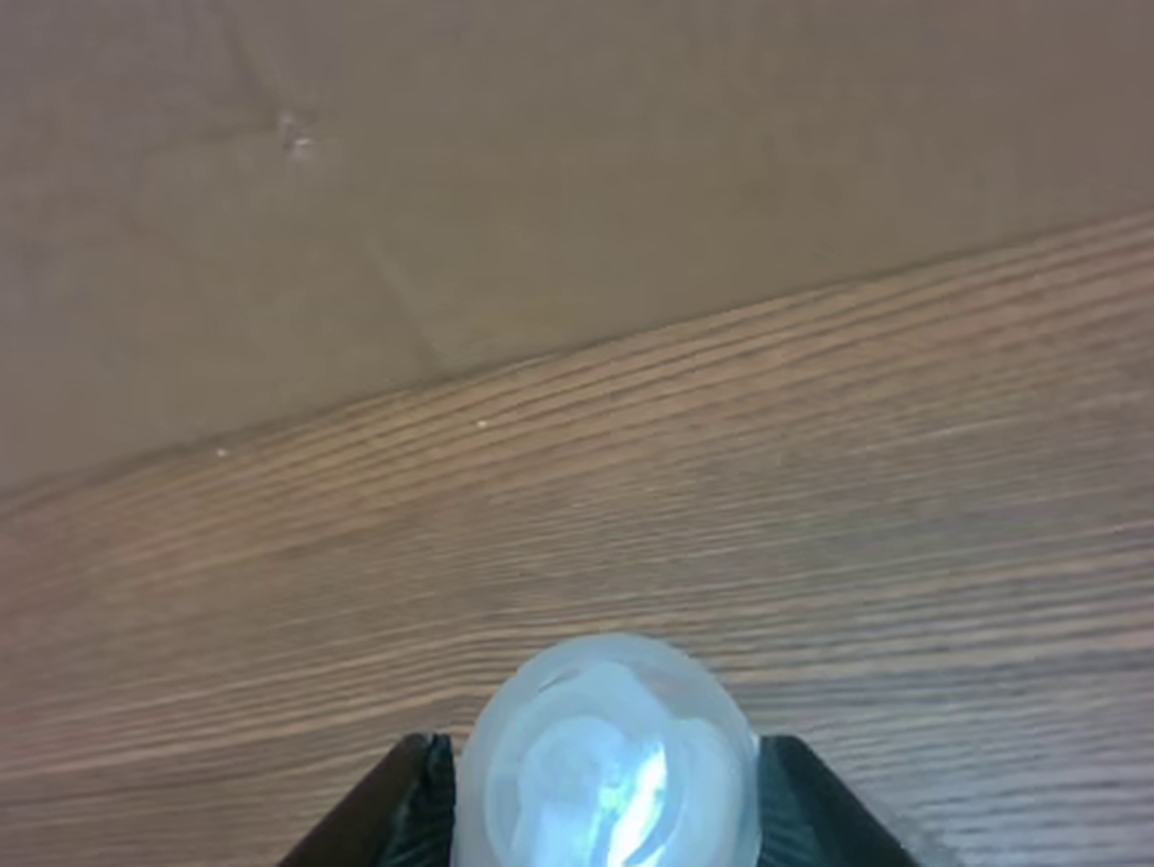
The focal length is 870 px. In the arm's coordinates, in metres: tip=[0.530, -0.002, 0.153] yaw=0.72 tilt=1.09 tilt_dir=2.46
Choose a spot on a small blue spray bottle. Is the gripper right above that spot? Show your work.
Small blue spray bottle: at (603, 793)
Spot straight below the gripper: (600, 796)
Error right in the image ≈ 0.001 m
Error up in the image ≈ 0.001 m
Image right, in the arm's axes = (cos(yaw), sin(yaw)) = (cos(0.72), sin(0.72)) = (0.752, 0.659)
Image up, in the arm's axes = (-sin(yaw), cos(yaw)) = (-0.659, 0.752)
Move = error right × image right + error up × image up = 0.001 × (0.752, 0.659) + 0.001 × (-0.659, 0.752) = (0.000, 0.001) m
Target = tip + move = (0.530, -0.002) + (0.000, 0.001) = (0.530, -0.001) m
Length of the move = √(0.000² + 0.001²) = 0.001 m
Lined up (within 0.02 m)? 0.001 < 0.02, so yes
